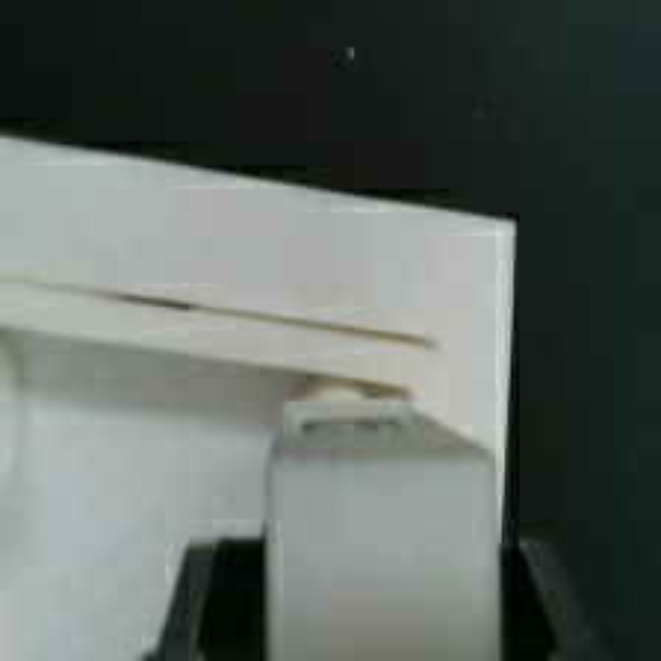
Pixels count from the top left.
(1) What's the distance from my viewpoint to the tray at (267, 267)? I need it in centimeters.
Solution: Depth: 12.4 centimeters.
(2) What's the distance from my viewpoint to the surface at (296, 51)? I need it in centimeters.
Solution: Depth: 15.1 centimeters.
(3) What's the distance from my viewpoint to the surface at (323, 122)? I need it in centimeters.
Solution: Depth: 15.2 centimeters.
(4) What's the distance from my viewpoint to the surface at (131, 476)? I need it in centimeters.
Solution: Depth: 14.8 centimeters.
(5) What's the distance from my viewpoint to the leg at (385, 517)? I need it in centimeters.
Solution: Depth: 6.5 centimeters.
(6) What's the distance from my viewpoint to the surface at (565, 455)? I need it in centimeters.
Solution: Depth: 16.1 centimeters.
